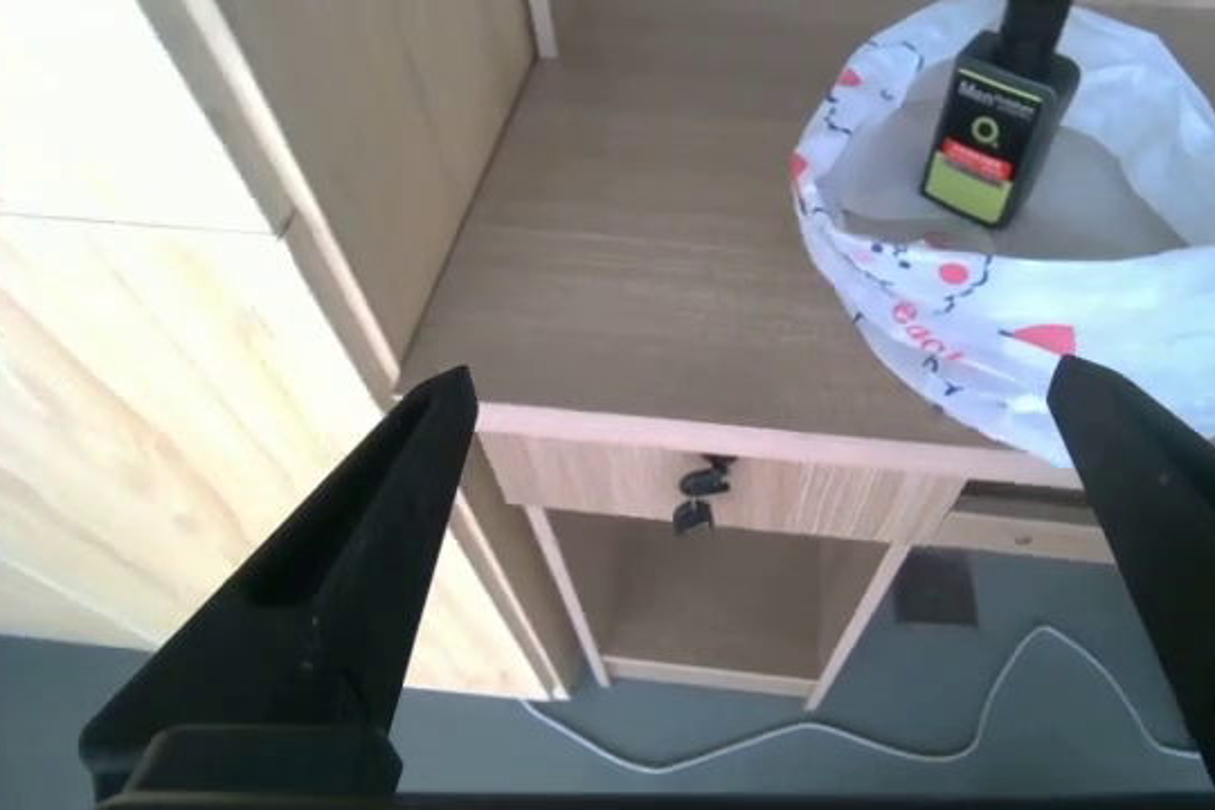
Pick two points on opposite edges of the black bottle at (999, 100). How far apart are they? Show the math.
Actual size ≈ 6.4 cm
Endpoints: (952, 79), (1059, 127)
Apparent size = √((1059 - 952)² + (127 - 79)²) = 117 px
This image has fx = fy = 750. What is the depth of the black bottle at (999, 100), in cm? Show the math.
Depth = focal length × actual size / apparent size = 750 × 6.4 / 117 = 41.0 cm
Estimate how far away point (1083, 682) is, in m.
1.03
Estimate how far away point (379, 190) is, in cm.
36.8
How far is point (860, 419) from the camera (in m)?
0.39
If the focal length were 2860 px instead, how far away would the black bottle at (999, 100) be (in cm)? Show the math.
Depth = focal length × actual size / apparent size = 2860 × 6.4 / 117 = 156.4 cm
